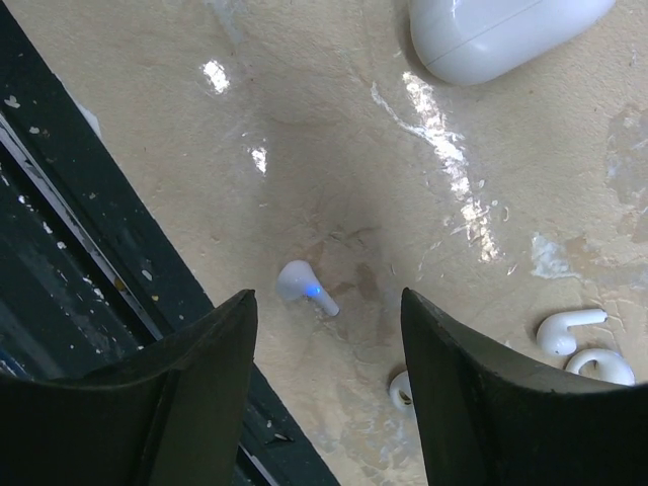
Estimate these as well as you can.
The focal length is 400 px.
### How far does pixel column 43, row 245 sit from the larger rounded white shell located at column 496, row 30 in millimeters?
192

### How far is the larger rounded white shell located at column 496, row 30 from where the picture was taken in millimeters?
119

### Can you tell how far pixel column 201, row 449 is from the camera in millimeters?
84

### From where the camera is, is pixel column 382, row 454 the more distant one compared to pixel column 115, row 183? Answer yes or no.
yes

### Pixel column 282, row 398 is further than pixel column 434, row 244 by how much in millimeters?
28

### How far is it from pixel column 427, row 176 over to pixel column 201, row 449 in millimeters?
122

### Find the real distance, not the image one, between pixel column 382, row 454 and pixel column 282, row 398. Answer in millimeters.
62

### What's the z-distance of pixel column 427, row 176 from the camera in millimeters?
158

